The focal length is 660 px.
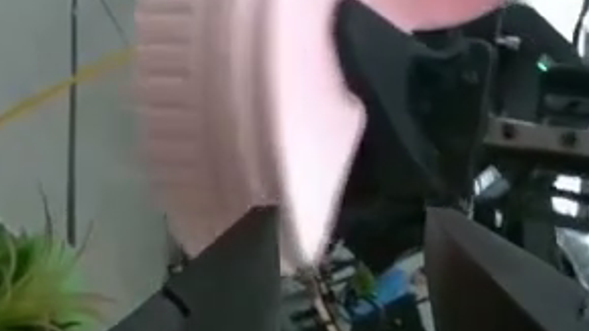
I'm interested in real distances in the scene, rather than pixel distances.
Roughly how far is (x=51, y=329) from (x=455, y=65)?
31.7cm

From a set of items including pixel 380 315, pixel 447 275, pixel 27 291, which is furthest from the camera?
pixel 380 315

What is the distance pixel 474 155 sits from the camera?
0.22 m

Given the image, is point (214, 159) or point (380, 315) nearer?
point (214, 159)

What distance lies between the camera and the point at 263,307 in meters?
0.08

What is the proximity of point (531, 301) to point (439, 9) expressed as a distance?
0.530 ft

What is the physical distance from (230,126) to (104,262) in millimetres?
3367

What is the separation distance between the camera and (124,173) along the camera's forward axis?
3987mm

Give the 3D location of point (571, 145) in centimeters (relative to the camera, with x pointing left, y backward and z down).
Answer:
(-9.8, -23.2, -0.7)

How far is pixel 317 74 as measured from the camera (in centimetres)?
16.3

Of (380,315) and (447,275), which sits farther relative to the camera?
(380,315)

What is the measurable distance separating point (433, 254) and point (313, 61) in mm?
71

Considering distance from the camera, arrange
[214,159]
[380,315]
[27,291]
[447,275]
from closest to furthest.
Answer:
1. [447,275]
2. [214,159]
3. [27,291]
4. [380,315]

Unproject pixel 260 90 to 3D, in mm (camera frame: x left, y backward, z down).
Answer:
(7, -135, -16)

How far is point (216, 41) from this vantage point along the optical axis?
5.22 inches

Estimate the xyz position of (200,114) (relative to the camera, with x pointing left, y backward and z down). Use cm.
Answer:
(2.0, -13.6, -1.1)

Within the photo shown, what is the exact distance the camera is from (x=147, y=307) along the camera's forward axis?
0.07m

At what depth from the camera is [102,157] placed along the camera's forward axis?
147.90 inches

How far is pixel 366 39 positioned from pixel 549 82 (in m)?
0.10

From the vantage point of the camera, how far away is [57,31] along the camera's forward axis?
3.80 meters

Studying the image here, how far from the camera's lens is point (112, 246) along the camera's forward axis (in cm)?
347.6

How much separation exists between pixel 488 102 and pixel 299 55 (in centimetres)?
10.2
